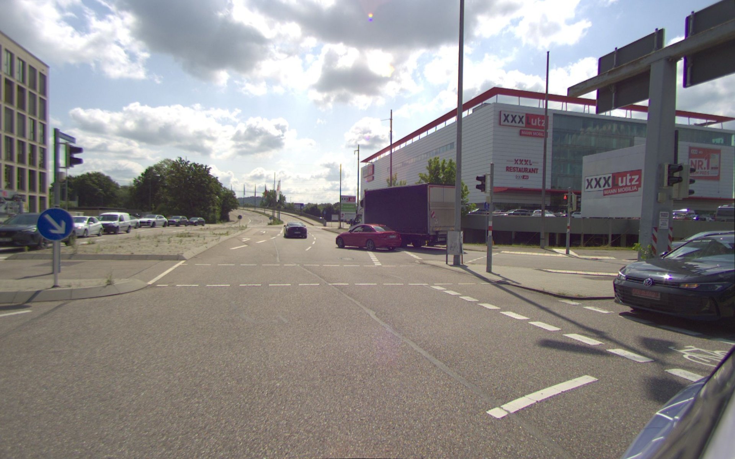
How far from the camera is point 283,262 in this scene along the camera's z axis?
44.4 ft

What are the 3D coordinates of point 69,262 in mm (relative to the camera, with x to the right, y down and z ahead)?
(-9042, 1116, 11717)

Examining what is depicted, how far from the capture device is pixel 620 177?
952 inches

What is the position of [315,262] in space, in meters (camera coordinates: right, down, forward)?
(-1.74, 1.33, 13.94)

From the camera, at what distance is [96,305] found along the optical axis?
257 inches

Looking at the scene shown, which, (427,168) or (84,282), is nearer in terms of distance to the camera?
(84,282)

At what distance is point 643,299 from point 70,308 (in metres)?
9.78

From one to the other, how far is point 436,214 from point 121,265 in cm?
1505

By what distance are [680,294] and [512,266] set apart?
8.27 m

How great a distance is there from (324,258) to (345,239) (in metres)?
6.67

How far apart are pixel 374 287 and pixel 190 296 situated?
403 centimetres

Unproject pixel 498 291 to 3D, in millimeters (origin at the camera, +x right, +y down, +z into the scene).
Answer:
(3175, 1498, 8879)

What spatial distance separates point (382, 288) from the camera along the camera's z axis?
8.85 metres

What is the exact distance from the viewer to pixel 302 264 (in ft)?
42.9

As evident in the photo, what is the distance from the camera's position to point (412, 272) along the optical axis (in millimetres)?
12108

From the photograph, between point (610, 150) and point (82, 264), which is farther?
point (610, 150)

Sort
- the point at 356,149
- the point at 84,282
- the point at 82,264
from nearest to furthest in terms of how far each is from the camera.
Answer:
the point at 84,282
the point at 82,264
the point at 356,149

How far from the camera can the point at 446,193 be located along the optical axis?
22.1m

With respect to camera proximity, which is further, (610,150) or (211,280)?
(610,150)

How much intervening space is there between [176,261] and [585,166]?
1053 inches

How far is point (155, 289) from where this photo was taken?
8015 mm

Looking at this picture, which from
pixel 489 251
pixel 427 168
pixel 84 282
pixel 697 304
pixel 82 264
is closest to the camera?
pixel 697 304

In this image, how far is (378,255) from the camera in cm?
1765
